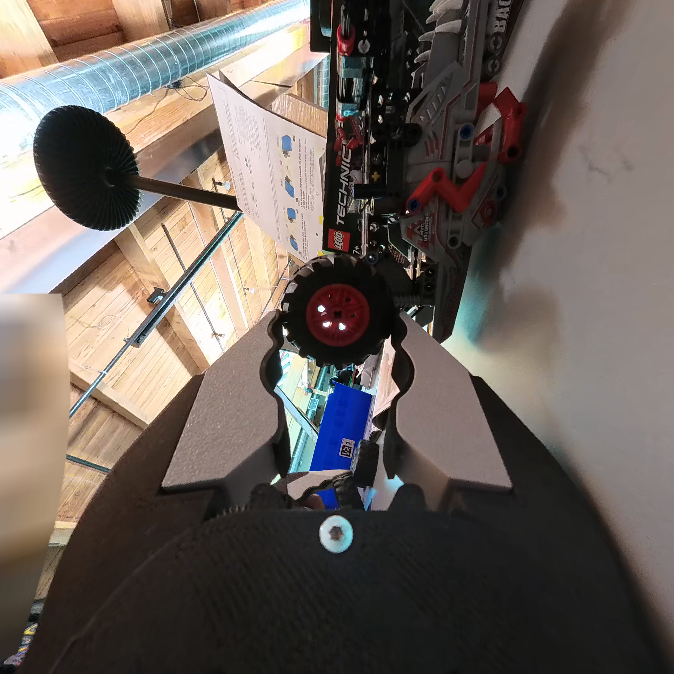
Who's farther from the camera here, pixel x=126, y=39 or the paper sheet at pixel x=270, y=167?
Answer: pixel x=126, y=39
Can you see whether pixel x=153, y=196 or pixel x=289, y=179 is farther from the camera?
Answer: pixel x=153, y=196
does the camera sit more than 51 inches from the blue box at pixel x=339, y=427
(Y/N)
Answer: N
I'm trying to tell which is farther from the camera, the set box at pixel x=350, y=157 or pixel x=200, y=28.
Answer: pixel x=200, y=28
camera to pixel x=4, y=236 distance pls
Round it.
Answer: approx. 62 inches
How far do you reckon the set box at pixel x=350, y=157 is from the blue box at pixel x=339, y=427? Round it.
Answer: approx. 22 inches
